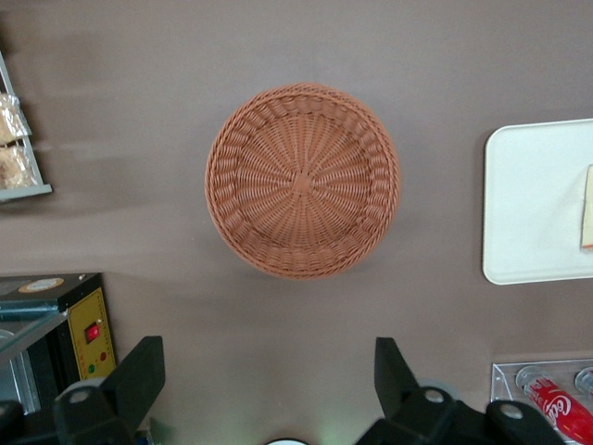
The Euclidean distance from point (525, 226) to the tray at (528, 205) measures 36 mm.
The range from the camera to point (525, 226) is 602 mm.
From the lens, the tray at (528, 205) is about 594 mm away.
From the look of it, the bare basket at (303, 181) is 581 mm from the camera.
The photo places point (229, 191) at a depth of 574 mm.
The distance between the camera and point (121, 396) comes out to 114 mm.
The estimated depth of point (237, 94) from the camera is 565 mm.
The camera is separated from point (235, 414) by 694 mm.
